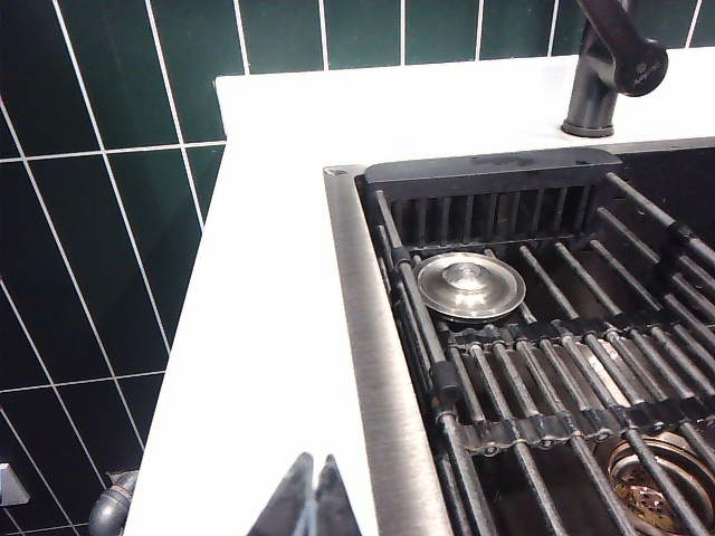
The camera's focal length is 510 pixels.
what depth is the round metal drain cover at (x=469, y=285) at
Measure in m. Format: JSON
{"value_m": 0.371}
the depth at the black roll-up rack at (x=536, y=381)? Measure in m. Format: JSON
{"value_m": 0.315}
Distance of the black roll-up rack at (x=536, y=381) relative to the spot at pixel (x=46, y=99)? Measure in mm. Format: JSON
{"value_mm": 497}
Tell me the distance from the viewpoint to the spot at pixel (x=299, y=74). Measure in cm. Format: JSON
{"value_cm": 50.4}
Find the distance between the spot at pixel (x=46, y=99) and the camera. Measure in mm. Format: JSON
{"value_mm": 481}
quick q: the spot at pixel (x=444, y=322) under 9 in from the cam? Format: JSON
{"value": false}
